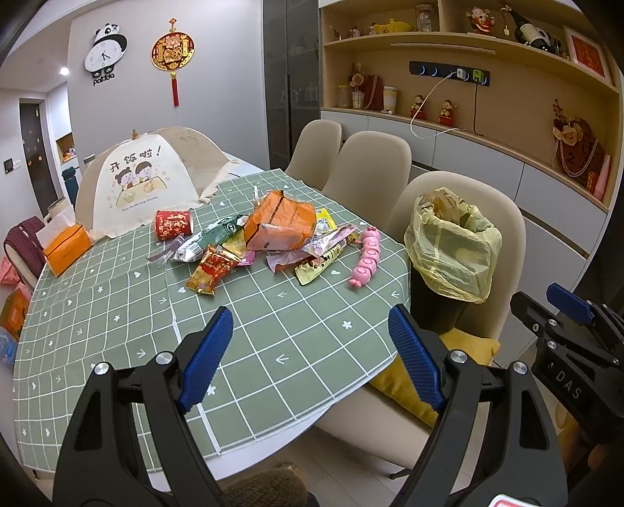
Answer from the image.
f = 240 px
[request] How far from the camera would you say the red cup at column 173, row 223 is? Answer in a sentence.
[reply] The camera is separated from the red cup at column 173, row 223 by 0.462 m.
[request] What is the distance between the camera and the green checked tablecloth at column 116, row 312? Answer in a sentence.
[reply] The z-distance from the camera to the green checked tablecloth at column 116, row 312 is 0.310 m.
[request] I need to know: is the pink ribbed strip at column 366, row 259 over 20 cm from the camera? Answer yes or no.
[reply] Yes.
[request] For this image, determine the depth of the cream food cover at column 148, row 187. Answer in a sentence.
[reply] Measured from the camera, the cream food cover at column 148, row 187 is 0.562 m away.
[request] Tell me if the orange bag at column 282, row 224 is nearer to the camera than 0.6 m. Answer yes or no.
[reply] Yes.
